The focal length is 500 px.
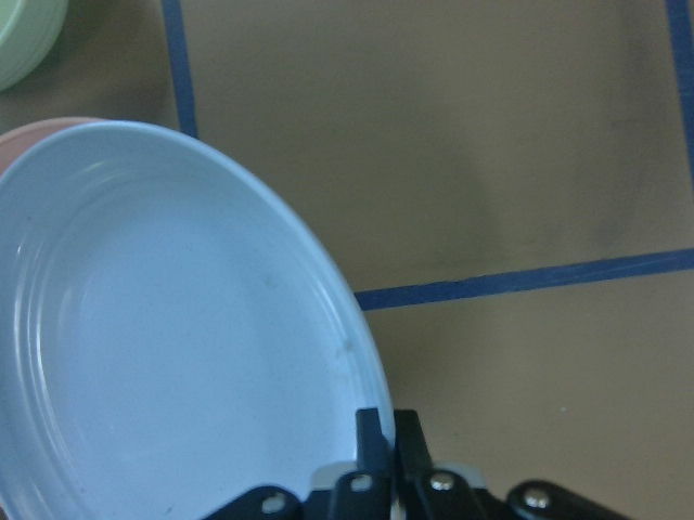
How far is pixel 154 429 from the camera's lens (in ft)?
0.64

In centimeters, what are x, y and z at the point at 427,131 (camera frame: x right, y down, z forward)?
(3.9, -6.4, 25.1)

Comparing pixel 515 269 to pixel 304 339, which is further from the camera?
pixel 515 269

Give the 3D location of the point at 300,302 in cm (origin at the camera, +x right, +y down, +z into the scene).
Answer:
(-1.6, 1.4, 16.5)

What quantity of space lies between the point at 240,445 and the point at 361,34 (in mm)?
199

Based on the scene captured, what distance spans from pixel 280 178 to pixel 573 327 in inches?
6.43

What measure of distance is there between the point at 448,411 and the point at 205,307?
0.14m

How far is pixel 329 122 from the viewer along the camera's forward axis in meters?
0.26

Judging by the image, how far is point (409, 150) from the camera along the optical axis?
9.91 inches

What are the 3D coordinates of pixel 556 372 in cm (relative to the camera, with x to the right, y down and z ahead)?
(10.2, 5.5, 24.7)

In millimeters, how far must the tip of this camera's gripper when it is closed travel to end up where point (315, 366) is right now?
33

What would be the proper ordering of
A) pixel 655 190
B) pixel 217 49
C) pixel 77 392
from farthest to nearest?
pixel 217 49
pixel 655 190
pixel 77 392

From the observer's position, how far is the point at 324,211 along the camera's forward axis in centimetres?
25.7

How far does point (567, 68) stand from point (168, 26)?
0.20 m

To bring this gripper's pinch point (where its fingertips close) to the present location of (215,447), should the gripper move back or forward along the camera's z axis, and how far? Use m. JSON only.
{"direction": "forward", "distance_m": 0.028}

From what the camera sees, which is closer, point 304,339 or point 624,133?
point 304,339

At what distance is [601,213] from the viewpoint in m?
0.24

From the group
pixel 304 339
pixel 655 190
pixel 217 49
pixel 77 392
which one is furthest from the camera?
pixel 217 49

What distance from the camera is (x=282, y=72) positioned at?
258mm

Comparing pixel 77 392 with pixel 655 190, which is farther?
pixel 655 190

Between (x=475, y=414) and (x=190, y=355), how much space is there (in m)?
0.14

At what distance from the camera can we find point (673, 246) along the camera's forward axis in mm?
240

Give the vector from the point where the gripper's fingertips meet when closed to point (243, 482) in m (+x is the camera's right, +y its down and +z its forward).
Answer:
(-0.051, 0.025, 0.026)

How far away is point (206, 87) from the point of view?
0.26 metres

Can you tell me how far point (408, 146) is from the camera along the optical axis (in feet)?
0.83

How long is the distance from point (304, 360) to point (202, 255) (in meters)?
0.05

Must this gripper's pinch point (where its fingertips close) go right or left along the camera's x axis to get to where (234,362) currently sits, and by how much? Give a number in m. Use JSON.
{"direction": "left", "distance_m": 0.053}
